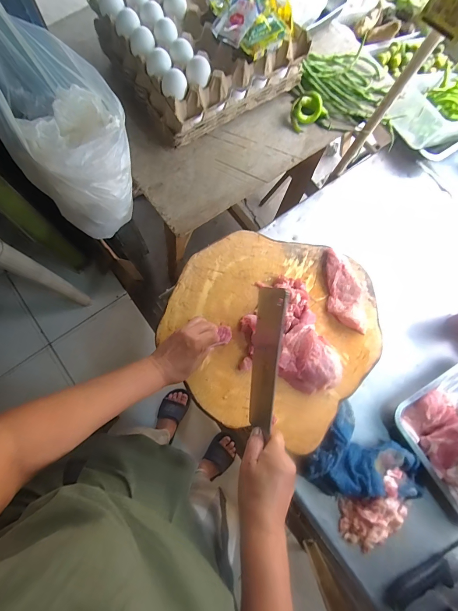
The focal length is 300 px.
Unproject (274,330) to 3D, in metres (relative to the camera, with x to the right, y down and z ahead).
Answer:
(0.064, 0.036, 0.436)

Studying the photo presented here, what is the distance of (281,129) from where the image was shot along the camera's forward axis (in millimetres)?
619

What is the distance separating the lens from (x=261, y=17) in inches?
19.23

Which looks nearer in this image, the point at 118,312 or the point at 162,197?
the point at 162,197

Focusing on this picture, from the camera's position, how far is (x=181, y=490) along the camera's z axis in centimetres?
41.6

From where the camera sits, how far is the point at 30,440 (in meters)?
0.32

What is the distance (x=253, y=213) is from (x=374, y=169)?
2.554 feet

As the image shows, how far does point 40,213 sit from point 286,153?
0.75 metres

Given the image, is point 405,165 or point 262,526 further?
point 405,165

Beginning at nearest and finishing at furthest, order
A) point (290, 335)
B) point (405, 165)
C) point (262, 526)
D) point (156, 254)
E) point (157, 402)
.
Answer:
point (262, 526)
point (290, 335)
point (405, 165)
point (157, 402)
point (156, 254)

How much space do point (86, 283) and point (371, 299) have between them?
1.15m

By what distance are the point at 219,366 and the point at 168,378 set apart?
121 mm

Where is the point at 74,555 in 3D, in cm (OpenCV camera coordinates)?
(-10.1, 16.1, 18.7)

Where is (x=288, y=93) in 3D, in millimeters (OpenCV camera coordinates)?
(123, -446, 632)

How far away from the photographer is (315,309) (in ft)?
1.97

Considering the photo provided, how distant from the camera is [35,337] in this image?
120.9 centimetres

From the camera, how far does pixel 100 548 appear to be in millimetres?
203

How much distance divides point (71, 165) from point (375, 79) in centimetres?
66.6

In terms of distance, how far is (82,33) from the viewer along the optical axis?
615 mm

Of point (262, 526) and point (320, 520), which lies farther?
point (320, 520)

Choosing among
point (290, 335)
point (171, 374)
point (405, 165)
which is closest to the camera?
point (171, 374)

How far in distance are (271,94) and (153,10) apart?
24.9 cm

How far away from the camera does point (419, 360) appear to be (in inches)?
28.29
